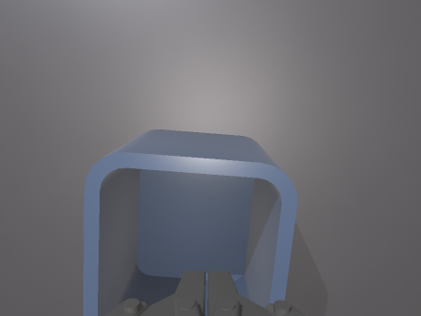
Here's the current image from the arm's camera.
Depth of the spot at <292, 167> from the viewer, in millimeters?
Close to 219 mm.
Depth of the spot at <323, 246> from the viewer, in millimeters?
Close to 228 mm.
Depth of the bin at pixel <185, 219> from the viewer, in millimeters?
Close to 222 mm.
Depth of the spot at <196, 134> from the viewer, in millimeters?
Close to 204 mm.
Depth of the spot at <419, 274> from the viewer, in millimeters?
Close to 232 mm.
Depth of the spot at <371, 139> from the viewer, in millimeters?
Close to 216 mm.
